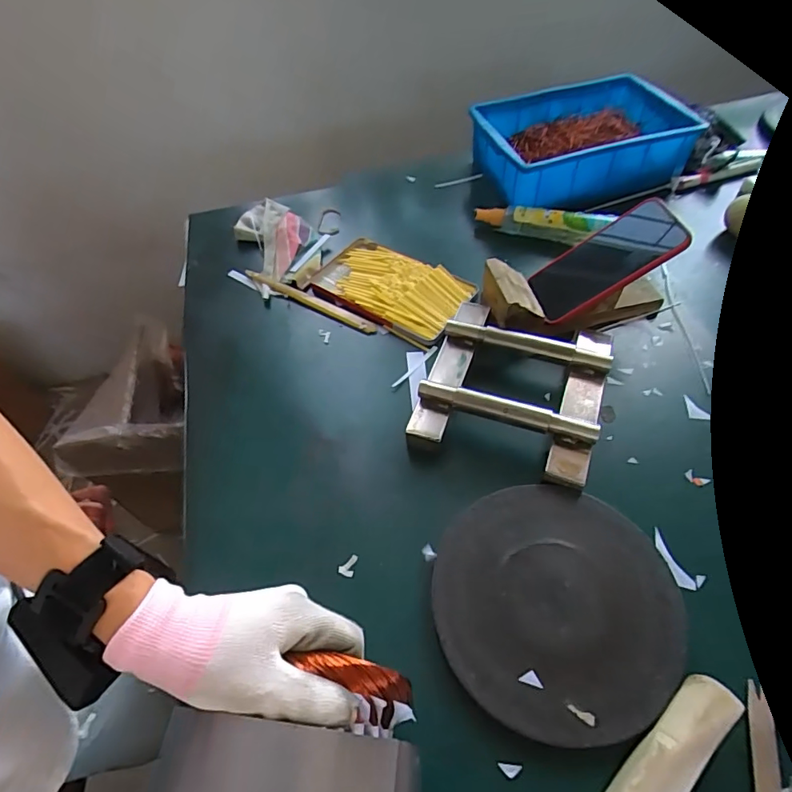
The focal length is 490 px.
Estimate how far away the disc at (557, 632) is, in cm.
40.3
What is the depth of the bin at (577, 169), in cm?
77.1
